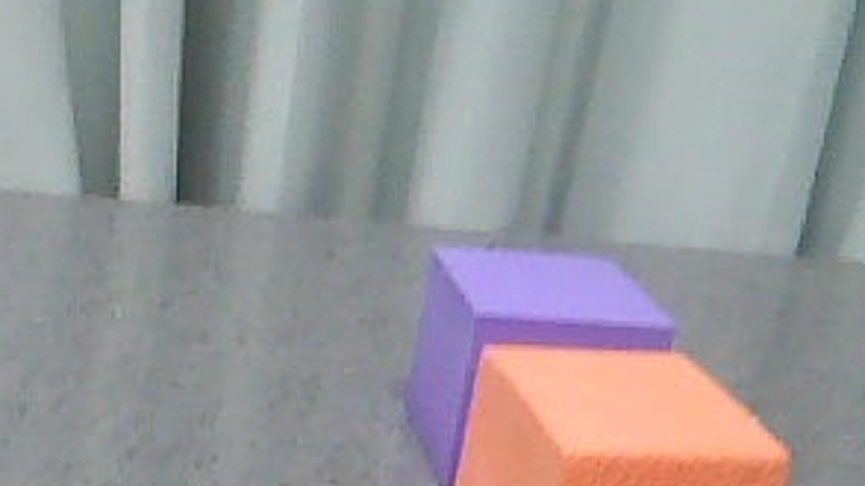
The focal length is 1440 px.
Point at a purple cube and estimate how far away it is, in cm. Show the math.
Pixel: (489, 293)
Opposite edges: (408, 392), (608, 262)
Size in pixels = √((608 − 408)² + (392 − 262)²) = 239 px
Physical size ≈ 7.8 cm
Distance = focal length × physical size ÷ size in pixels = 1440 × 7.8 ÷ 239 = 47.0 cm
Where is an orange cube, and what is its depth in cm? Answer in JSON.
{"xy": [598, 449], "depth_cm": 34.2}
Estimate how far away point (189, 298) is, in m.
0.569
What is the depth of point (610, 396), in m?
0.372
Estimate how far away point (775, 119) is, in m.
0.686
